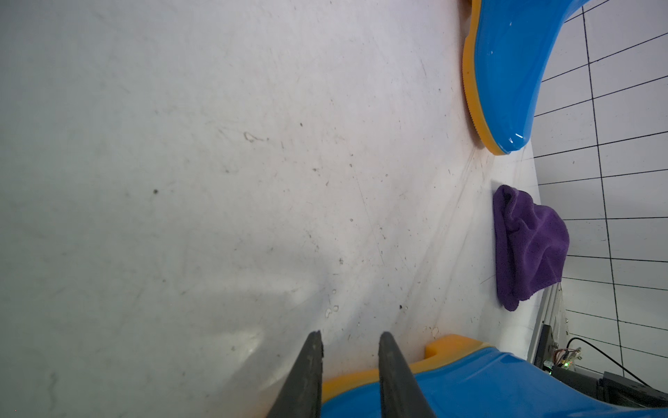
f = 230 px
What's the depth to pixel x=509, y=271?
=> 10.6 inches
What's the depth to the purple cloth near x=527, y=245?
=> 10.3 inches
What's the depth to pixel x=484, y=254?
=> 10.0 inches
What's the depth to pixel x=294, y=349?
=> 3.9 inches
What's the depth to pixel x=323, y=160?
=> 4.6 inches
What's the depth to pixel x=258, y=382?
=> 3.5 inches
